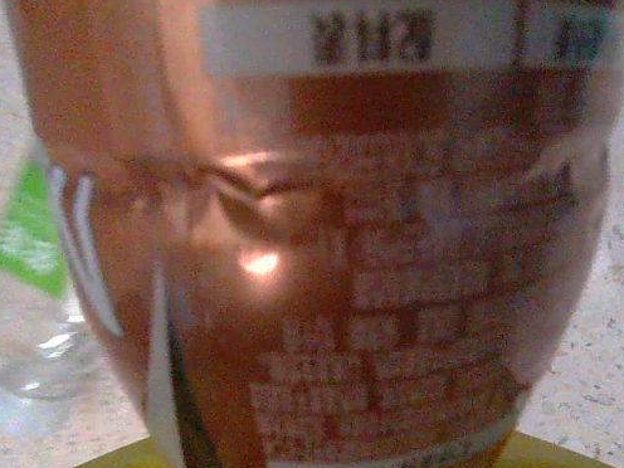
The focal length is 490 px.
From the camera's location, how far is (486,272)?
4.9 cm

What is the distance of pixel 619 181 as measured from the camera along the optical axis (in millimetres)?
178

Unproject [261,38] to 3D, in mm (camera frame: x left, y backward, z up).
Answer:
(4, -43, 17)

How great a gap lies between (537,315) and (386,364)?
1.9 cm

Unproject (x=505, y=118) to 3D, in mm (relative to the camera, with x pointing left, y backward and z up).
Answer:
(-18, -47, 11)

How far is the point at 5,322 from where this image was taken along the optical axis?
192mm

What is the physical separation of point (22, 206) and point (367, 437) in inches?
6.90

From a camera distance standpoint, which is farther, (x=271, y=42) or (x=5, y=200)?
(x=5, y=200)

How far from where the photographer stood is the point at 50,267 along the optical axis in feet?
0.580

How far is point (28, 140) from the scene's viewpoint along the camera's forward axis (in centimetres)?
25.2

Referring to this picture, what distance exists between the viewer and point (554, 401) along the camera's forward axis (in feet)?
0.591

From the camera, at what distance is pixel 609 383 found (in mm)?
175

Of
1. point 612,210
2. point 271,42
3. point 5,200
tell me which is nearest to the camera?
point 271,42

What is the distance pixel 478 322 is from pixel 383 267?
13 millimetres

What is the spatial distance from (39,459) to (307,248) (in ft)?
0.853

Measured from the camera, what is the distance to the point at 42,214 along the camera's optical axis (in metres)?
0.177

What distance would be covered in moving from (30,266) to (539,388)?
19.3 centimetres

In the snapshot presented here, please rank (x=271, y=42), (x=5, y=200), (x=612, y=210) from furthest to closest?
(x=5, y=200) > (x=612, y=210) > (x=271, y=42)

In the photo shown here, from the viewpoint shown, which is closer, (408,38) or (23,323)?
(408,38)

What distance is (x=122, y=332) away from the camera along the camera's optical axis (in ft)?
0.187

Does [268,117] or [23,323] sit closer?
[268,117]

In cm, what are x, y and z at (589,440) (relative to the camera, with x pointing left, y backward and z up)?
(-10.4, -17.6, -7.8)
